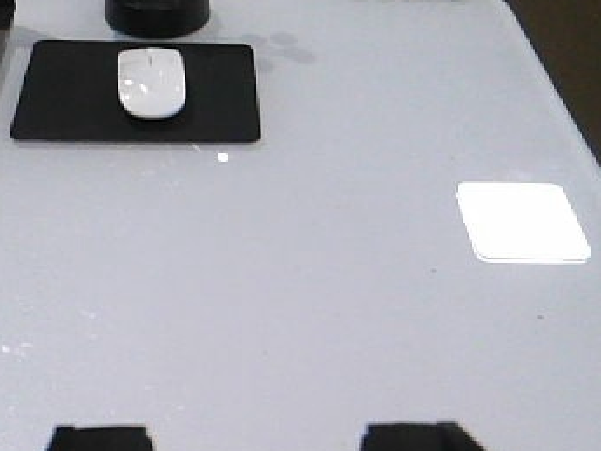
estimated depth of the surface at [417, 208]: 672 millimeters
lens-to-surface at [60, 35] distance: 825 millimeters
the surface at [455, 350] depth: 564 millimeters
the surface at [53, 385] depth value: 512 millimeters
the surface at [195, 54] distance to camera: 815 millimeters
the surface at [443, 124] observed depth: 762 millimeters
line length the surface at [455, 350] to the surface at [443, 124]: 261 millimeters
